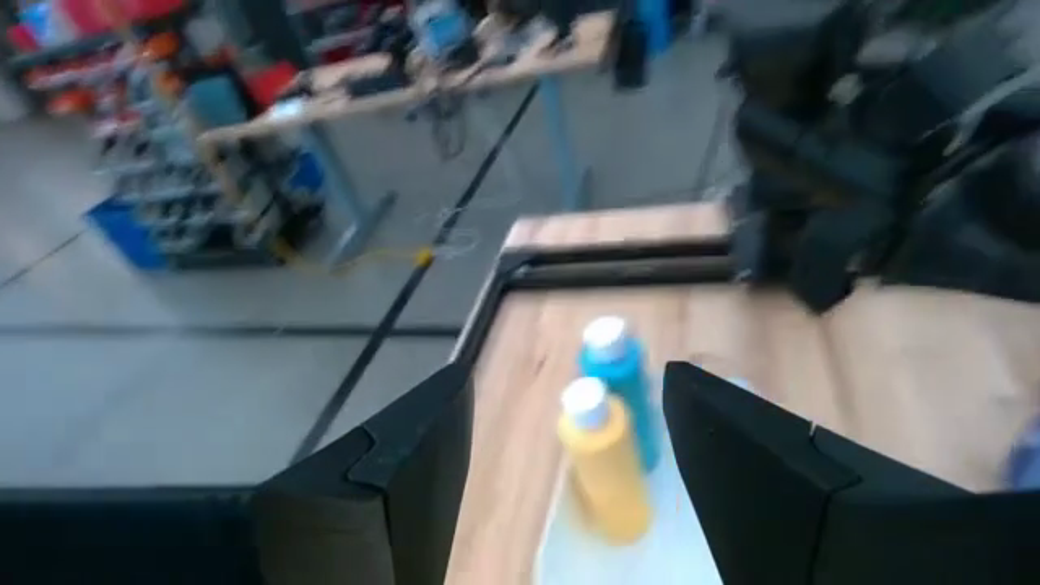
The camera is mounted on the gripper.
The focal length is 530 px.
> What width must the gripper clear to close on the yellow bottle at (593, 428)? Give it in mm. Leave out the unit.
48
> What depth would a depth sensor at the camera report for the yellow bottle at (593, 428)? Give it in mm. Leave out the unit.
348
